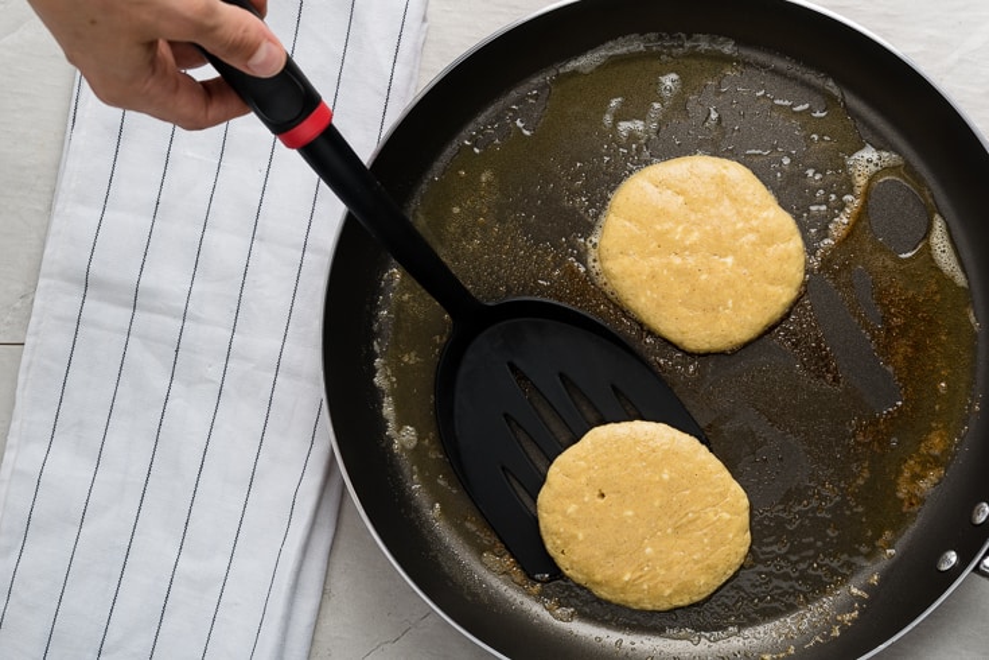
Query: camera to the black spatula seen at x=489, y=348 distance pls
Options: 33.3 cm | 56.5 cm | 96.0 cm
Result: 56.5 cm
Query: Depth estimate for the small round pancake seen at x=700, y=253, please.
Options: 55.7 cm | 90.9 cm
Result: 55.7 cm
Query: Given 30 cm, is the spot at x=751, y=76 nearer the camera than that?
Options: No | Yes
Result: No
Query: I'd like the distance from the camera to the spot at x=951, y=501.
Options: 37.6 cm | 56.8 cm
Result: 56.8 cm
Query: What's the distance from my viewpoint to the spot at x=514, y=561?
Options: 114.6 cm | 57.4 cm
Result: 57.4 cm
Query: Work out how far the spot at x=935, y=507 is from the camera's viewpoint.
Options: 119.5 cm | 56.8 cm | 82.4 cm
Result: 56.8 cm
